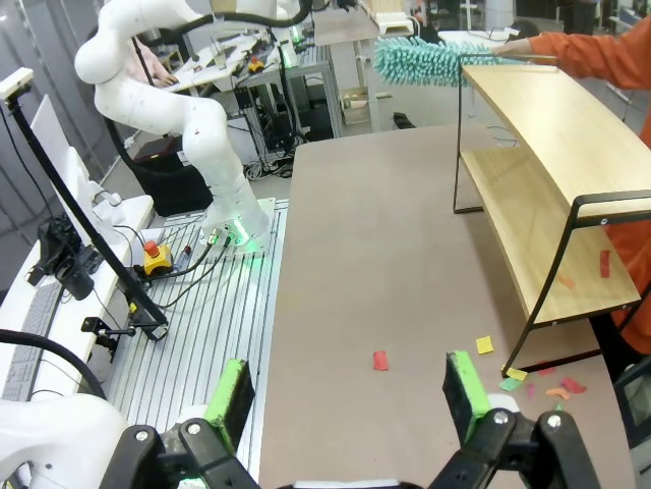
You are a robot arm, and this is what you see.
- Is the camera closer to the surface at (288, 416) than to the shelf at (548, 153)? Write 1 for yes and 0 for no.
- 0
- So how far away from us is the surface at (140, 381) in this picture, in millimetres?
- 845 mm.
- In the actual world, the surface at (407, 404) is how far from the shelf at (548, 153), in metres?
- 0.408 m.
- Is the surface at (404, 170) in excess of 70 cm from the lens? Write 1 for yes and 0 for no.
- 1
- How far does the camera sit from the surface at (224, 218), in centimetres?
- 102.3 cm.
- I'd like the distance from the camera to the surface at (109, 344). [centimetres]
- 93.0 cm.
